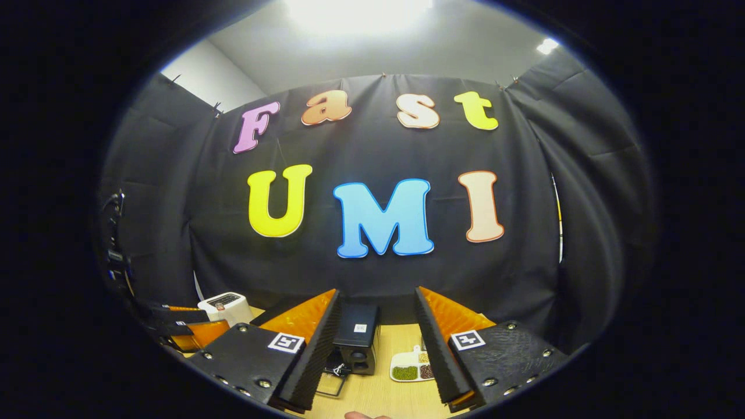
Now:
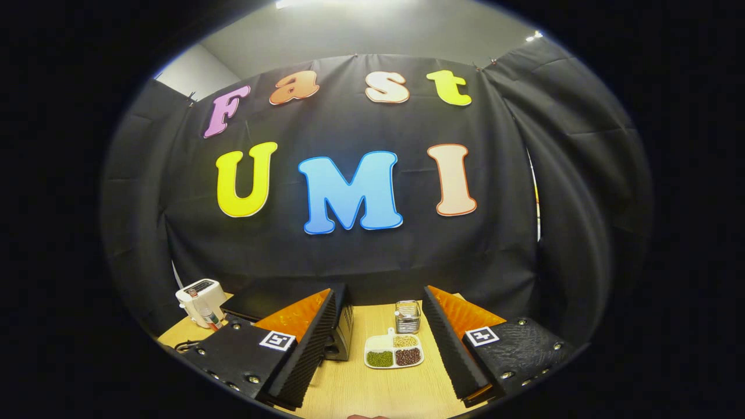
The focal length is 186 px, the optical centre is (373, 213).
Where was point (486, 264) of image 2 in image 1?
[510, 286]
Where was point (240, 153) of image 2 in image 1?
[273, 173]
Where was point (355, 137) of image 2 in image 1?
[389, 163]
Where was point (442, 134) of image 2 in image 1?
[472, 159]
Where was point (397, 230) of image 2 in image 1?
[428, 256]
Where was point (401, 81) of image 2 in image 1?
[431, 105]
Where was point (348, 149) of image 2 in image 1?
[383, 176]
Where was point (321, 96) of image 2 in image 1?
[353, 118]
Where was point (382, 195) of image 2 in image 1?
[415, 222]
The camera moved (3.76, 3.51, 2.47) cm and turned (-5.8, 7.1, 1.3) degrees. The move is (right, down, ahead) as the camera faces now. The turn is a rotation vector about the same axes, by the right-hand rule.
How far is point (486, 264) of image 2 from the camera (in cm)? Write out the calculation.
Same point in image 1: (510, 286)
Lens distortion: too large to triangulate
Depth by eye ≈ 63.7 cm
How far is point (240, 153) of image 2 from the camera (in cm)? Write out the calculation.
Same point in image 1: (273, 173)
Lens distortion: too large to triangulate
Depth by eye ≈ 57.4 cm
